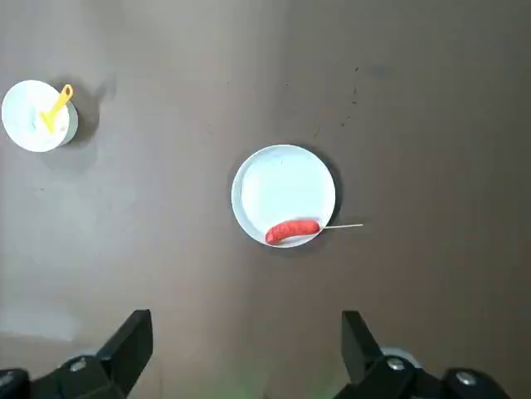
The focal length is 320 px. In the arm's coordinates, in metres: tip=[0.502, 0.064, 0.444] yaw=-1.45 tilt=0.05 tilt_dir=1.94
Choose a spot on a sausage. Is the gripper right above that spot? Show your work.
Sausage: pixel (292, 228)
Spot straight below the gripper: (275, 200)
Gap right in the image ≈ 0.031 m
Gap up in the image ≈ -0.047 m
Image right, in the arm's axes = (cos(yaw), sin(yaw)) = (cos(-1.45), sin(-1.45)) = (0.121, -0.993)
Image up, in the arm's axes = (-sin(yaw), cos(yaw)) = (0.993, 0.121)
Move = gap right · image right + gap up · image up = 0.031 · (0.121, -0.993) + (-0.047) · (0.993, 0.121) = (-0.043, -0.036) m
Goal = tip + move = (0.502, 0.064) + (-0.043, -0.036) = (0.459, 0.028) m
Length of the move = √((-0.043)² + (-0.036)²) = 0.056 m
Lined up (within 0.02 m)? 0.056 ≥ 0.02, so no
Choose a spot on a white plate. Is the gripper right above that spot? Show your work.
White plate: pixel (283, 183)
Spot straight below the gripper: (275, 200)
Gap right in the image ≈ 0.015 m
Gap up in the image ≈ 0.030 m
Image right, in the arm's axes = (cos(yaw), sin(yaw)) = (cos(-1.45), sin(-1.45)) = (0.121, -0.993)
Image up, in the arm's axes = (-sin(yaw), cos(yaw)) = (0.993, 0.121)
Move = gap right · image right + gap up · image up = 0.015 · (0.121, -0.993) + 0.030 · (0.993, 0.121) = (0.032, -0.011) m
Goal = tip + move = (0.502, 0.064) + (0.032, -0.011) = (0.534, 0.053) m
Length of the move = √(0.032² + (-0.011)²) = 0.034 m
Lined up (within 0.02 m)? 0.034 ≥ 0.02, so no
